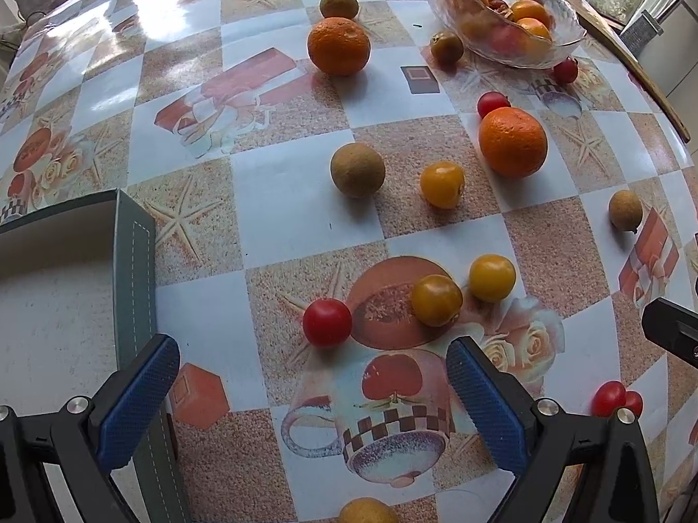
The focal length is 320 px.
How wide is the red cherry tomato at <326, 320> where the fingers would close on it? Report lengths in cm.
2.0 cm
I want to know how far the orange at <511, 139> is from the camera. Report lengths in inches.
It's 4.9 in away.
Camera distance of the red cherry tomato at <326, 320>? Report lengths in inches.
It's roughly 4.7 in from the lens.
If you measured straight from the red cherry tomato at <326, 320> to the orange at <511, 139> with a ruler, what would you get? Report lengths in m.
Estimated: 0.118 m.
